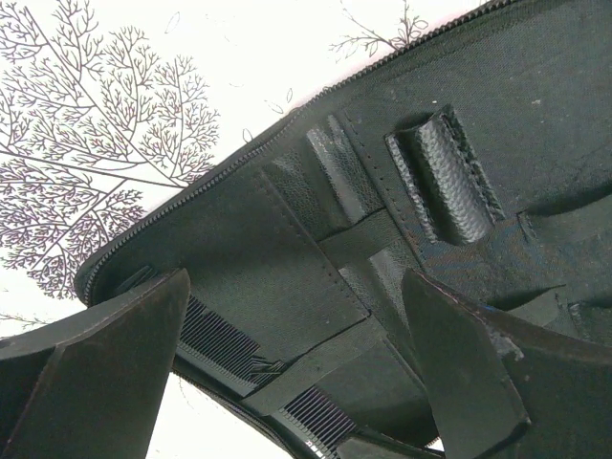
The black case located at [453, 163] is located 0.072 metres from the end effector's fingertips.
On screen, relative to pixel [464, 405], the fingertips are higher.
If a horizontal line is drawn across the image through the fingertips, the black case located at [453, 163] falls above it.
